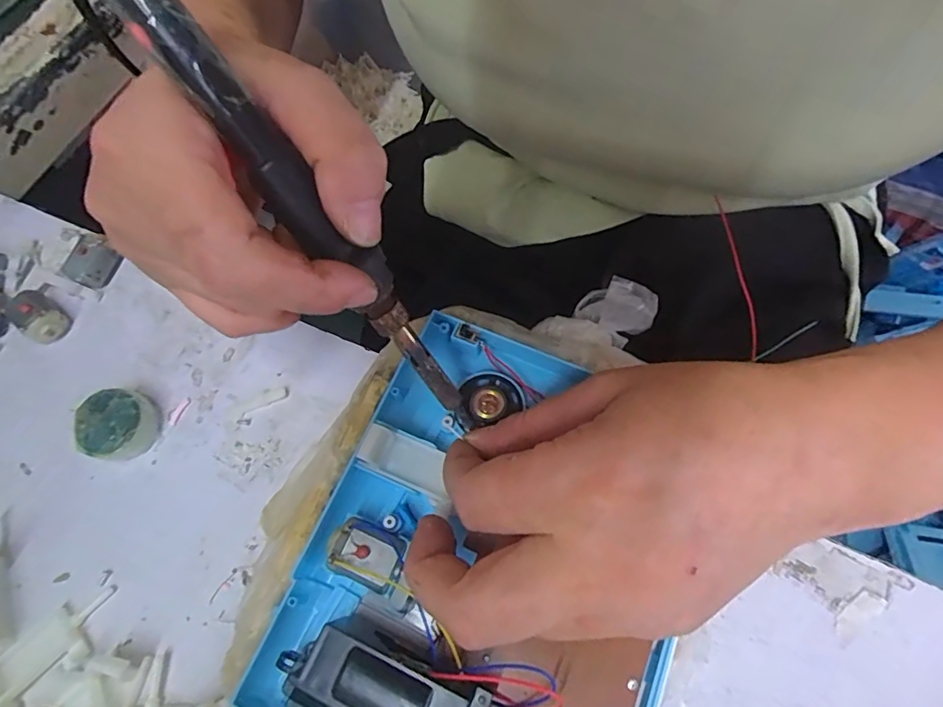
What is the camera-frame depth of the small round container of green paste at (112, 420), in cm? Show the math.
Edges: (73, 424), (162, 424)
Actual size across the line of sight ≈ 4.3 cm
Size in pixels = 162 − 73 = 89 px
Focal length ≈ 530 px
Depth = focal length × actual size / size in pixels = 530 × 4.3 / 89 = 25.6 cm
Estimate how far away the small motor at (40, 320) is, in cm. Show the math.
Edges: (6, 297), (58, 340)
Actual size across the line of sight ≈ 3.6 cm
Size in pixels = √((58 − 6)² + (340 − 297)²) = 67 px
Depth = focal length × actual size / size in pixels = 530 × 3.6 / 67 = 28.5 cm
